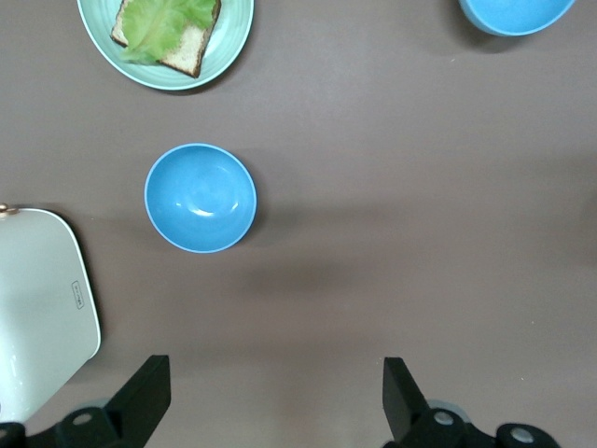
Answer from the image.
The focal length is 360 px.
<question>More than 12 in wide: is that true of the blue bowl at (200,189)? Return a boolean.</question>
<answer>False</answer>
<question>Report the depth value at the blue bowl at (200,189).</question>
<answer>Looking through the camera, the blue bowl at (200,189) is about 18.5 in away.</answer>
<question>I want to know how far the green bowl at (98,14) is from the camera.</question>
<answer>The green bowl at (98,14) lies at roughly 16.5 in from the camera.</answer>
